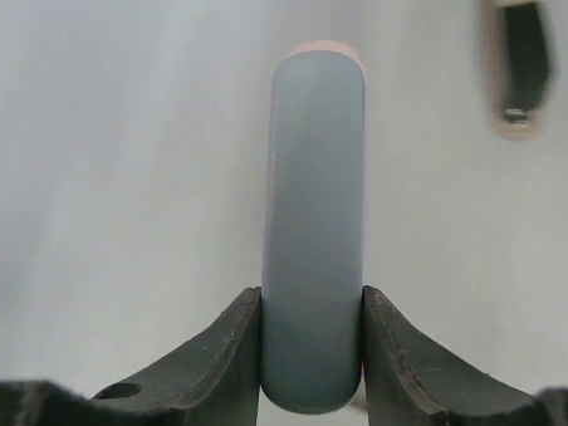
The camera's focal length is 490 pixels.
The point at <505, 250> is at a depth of 0.319 meters.
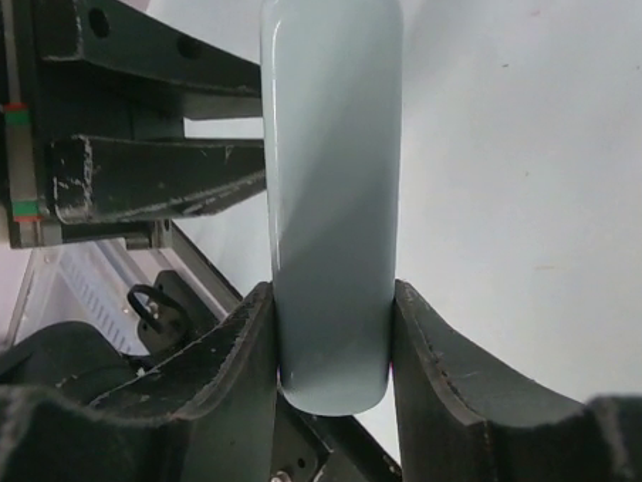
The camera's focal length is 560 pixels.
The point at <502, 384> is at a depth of 0.079 meters.
